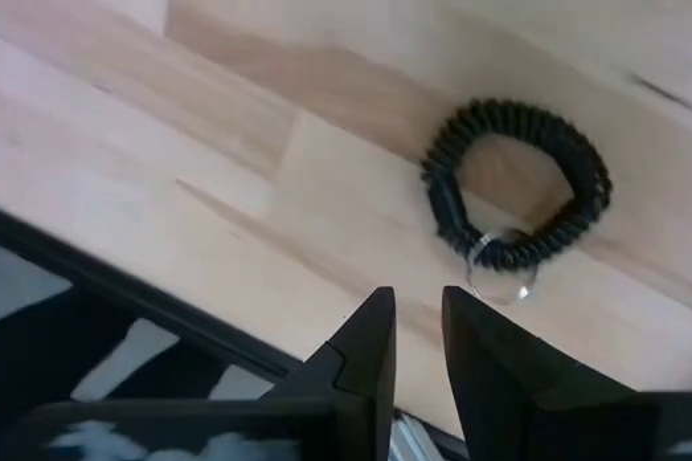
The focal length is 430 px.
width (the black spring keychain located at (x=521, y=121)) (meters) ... 0.046
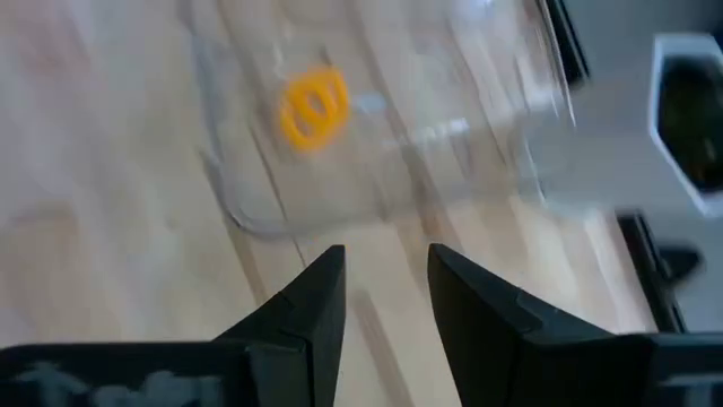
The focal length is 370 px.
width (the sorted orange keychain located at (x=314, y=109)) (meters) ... 0.061
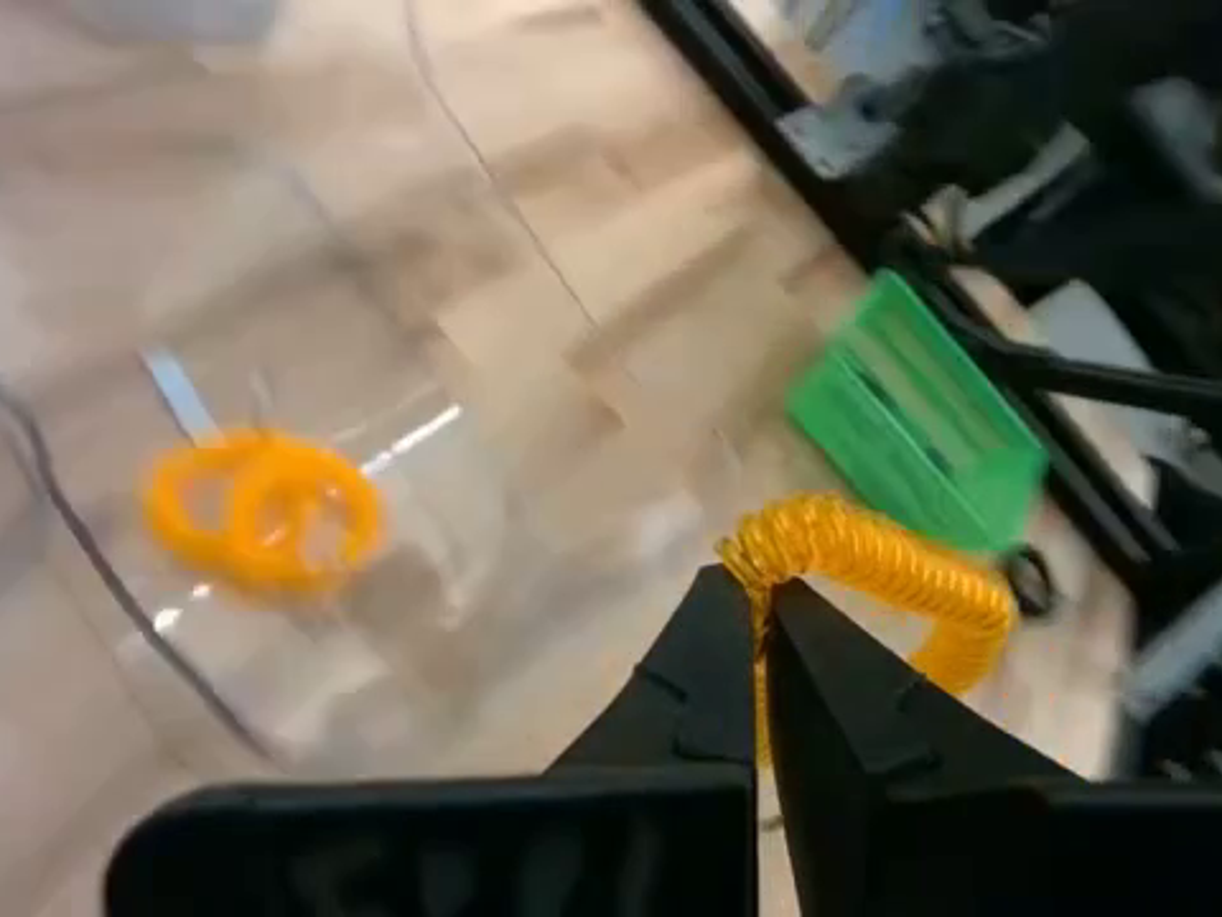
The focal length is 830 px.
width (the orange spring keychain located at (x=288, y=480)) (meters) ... 0.050
